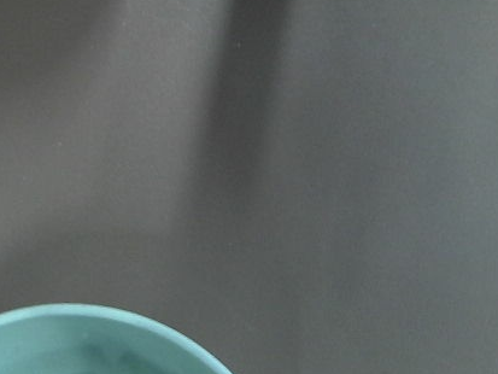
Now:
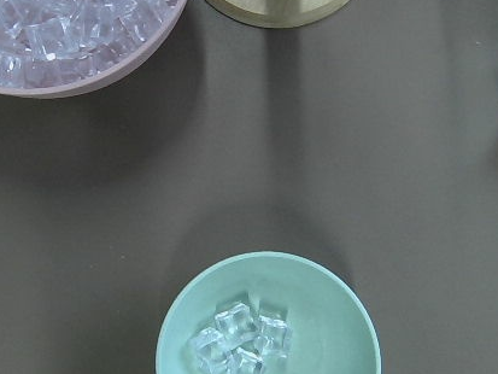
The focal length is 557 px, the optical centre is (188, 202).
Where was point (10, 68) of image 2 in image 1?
out of view
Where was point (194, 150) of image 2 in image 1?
[75, 94]
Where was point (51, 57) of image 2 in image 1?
out of view
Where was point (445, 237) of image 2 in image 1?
[477, 353]
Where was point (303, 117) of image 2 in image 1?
[277, 84]
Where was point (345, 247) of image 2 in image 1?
[296, 330]
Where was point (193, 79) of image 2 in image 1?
out of view
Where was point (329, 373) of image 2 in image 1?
out of view
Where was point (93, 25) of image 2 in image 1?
out of view
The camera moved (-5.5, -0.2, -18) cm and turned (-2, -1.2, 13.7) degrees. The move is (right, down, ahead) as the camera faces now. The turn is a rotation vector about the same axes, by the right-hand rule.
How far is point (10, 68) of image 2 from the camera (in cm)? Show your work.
Same point in image 1: out of view, so can't triangulate
Estimated depth ≈ 33.6 cm
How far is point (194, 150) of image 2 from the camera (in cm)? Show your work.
Same point in image 1: (75, 94)
Lens distortion: small
With the camera's turn undone = (75, 94) rotated by (2, 1.2, -13.7) degrees = (62, 103)
Shift in x = 62 − 194 = -132 px
Pixels from centre = 62 − 188 = -126 px
Depth = (focal length × move right − pixels from centre × move ahead) ÷ shift = (557 × (-5.5) − (-126) × (-18)) ÷ (-132) = (-3063.5 − 2268) ÷ (-132) = -5331.5 ÷ (-132) = 40.4 cm
